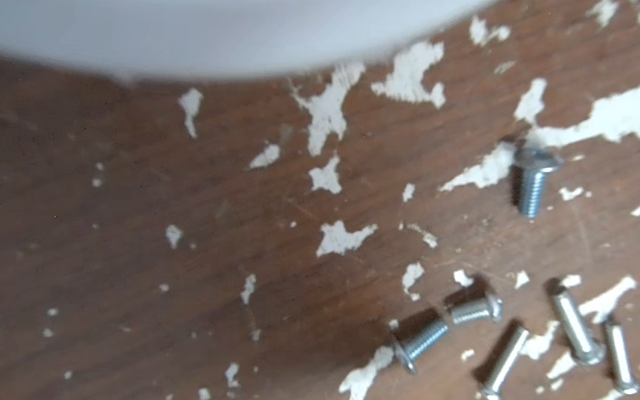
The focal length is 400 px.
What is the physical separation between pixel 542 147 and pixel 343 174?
0.050 meters

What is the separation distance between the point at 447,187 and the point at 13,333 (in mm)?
110

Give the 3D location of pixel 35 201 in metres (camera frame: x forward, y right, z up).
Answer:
(0.105, -0.060, -0.001)

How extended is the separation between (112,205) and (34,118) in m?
0.021

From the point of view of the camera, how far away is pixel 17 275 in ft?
0.359

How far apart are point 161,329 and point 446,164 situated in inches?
3.21

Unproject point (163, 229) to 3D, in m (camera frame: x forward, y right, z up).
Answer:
(0.105, -0.035, -0.007)

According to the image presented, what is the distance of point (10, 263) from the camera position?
0.109 m

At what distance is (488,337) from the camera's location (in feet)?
0.353

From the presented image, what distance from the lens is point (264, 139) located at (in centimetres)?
9.8

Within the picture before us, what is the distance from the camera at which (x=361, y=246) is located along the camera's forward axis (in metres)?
0.103

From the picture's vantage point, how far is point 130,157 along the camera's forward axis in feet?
0.332

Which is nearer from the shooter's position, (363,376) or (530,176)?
(530,176)

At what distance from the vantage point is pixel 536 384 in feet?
0.363

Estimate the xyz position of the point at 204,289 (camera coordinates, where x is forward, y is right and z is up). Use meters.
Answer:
(0.108, -0.027, -0.021)

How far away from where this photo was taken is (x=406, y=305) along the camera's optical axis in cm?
10.6

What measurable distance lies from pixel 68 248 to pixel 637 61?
141 millimetres

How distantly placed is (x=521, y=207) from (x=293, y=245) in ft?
0.191

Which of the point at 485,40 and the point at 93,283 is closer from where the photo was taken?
the point at 485,40

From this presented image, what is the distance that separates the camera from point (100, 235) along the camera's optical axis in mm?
106
